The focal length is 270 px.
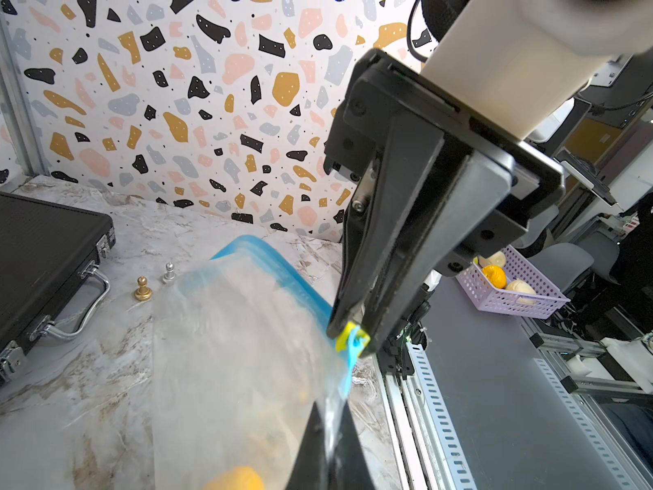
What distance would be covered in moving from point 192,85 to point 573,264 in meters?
1.721

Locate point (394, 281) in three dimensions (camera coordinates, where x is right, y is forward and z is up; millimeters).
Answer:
(24, 95, -12)

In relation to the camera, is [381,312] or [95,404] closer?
[381,312]

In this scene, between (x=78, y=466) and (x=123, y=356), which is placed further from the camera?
(x=123, y=356)

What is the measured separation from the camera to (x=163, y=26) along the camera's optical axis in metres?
0.525

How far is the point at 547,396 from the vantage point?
0.589 metres

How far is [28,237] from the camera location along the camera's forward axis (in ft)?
1.326

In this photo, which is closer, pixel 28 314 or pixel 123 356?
pixel 28 314

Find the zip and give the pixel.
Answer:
[279, 264]

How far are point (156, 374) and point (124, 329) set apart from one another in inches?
3.60

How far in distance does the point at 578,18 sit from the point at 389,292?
7.9cm

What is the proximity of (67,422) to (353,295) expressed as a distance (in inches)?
16.40

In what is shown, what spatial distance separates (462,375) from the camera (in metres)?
0.557

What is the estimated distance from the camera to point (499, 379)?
1.912 feet

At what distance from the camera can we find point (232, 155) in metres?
0.660

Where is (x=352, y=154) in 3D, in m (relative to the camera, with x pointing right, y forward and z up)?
(0.013, 0.138, 0.042)

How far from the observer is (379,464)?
38.2 centimetres

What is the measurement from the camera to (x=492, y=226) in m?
0.129
